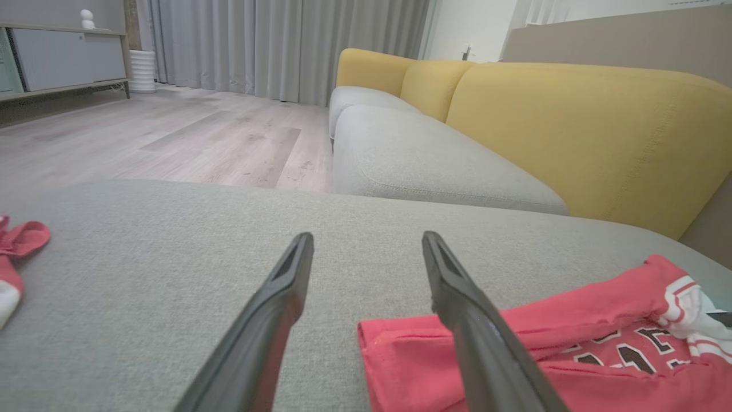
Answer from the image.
> How far is pixel (259, 110) from where the picture was taken?
~104.8 inches
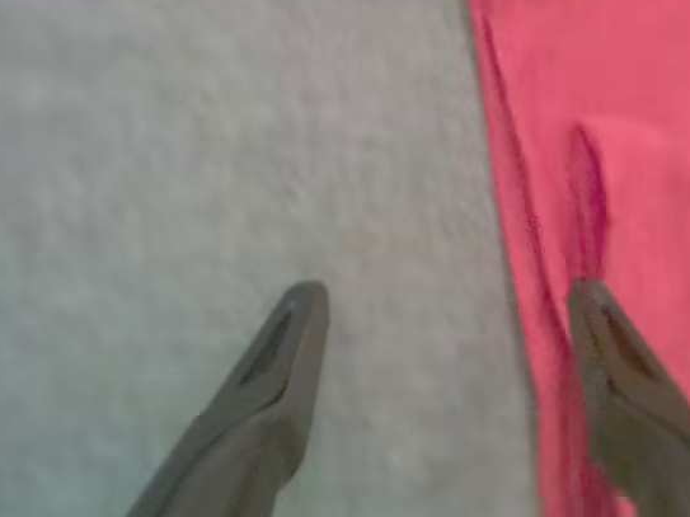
> How far is pixel (59, 291) from where the picture was taken?
~4.1 inches
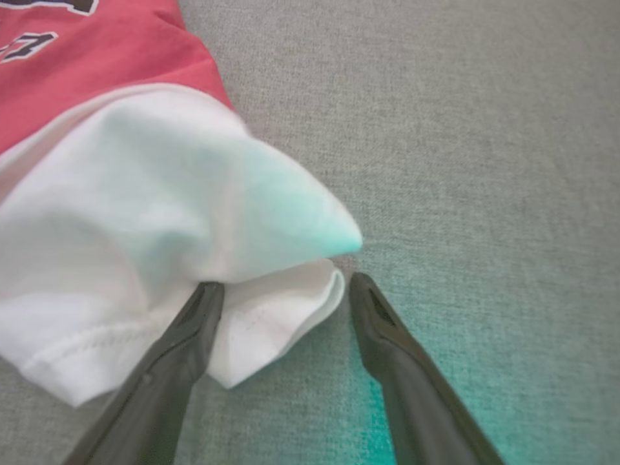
> How far is pixel (354, 280) from where the picture was taken?
~3.9 inches
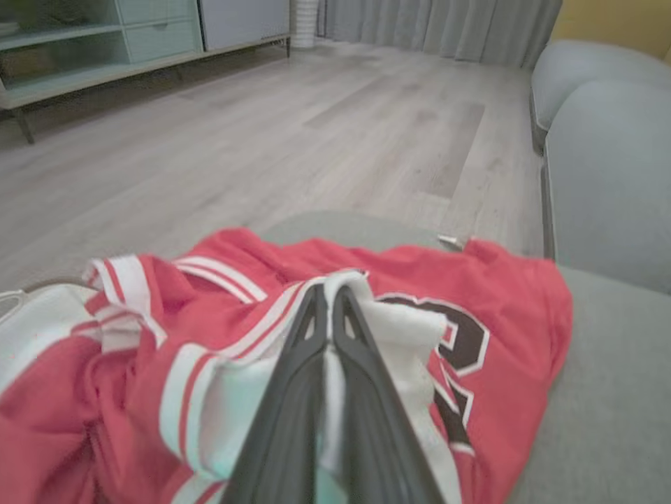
> How far is pixel (549, 119) from where the picture was taken?
~55.5 inches
